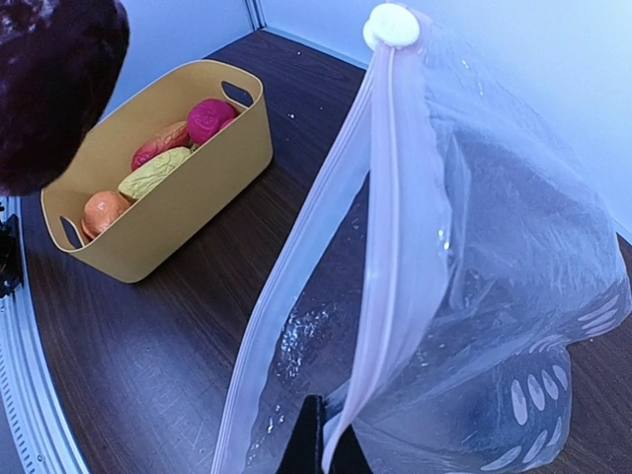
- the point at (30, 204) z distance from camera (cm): 51.7
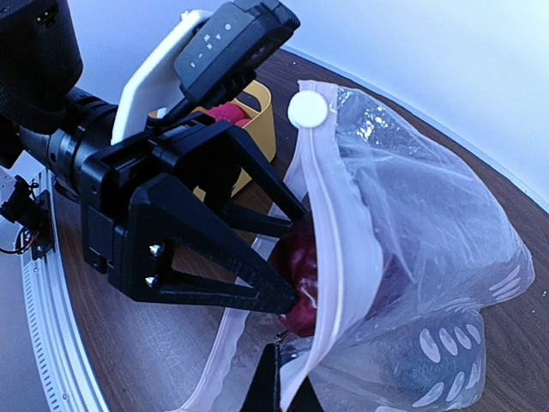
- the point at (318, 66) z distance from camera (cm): 62.6
